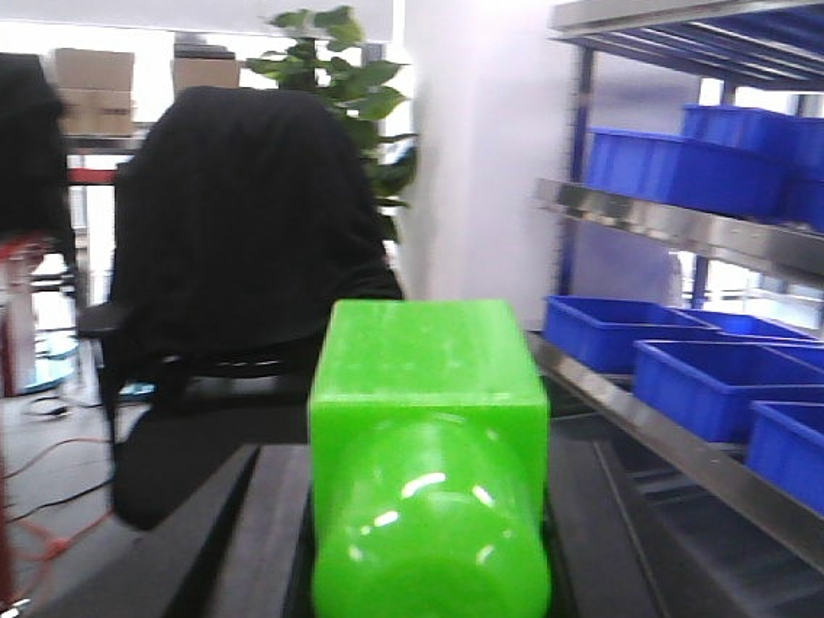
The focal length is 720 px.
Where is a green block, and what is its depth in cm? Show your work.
Location: (430, 390)
Endpoints: (313, 484), (546, 482)
Size in the image = sqrt((546 - 313)**2 + (484 - 482)**2) = 233 px
Physical size ~ 2.8 cm
Depth = focal length * physical size / size in the image = 720 * 2.8 / 233 = 8.7 cm
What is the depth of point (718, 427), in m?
1.692
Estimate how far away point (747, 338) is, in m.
2.160
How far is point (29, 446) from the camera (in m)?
2.224
